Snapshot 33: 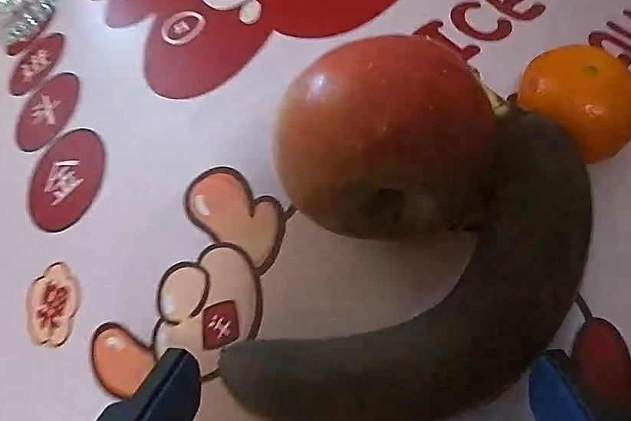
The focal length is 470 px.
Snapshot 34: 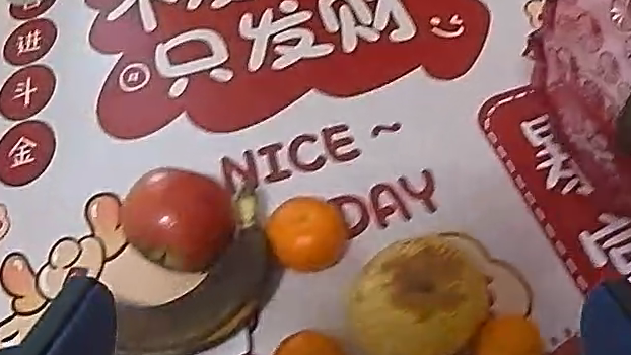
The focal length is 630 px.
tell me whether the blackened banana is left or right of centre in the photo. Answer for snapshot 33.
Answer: Right.
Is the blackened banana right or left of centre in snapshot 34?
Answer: Left.
